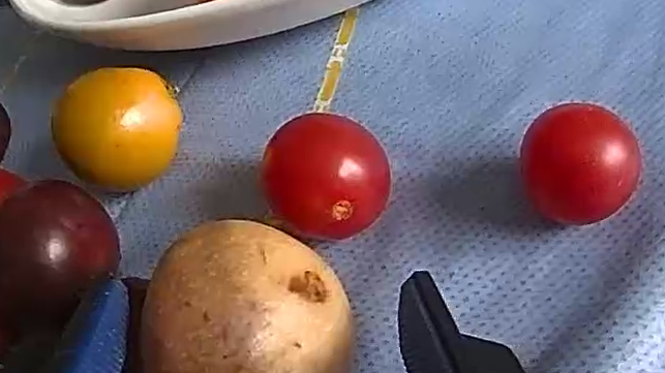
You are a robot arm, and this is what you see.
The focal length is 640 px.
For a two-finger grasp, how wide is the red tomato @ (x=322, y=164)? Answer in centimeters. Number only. 3.0
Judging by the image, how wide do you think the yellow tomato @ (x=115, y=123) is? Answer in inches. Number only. 1.5
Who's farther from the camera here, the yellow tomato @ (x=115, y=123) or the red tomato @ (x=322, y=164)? yellow tomato
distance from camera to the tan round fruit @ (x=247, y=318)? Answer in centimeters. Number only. 11.0
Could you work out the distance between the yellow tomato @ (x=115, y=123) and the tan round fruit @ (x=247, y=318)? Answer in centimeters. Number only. 8.3
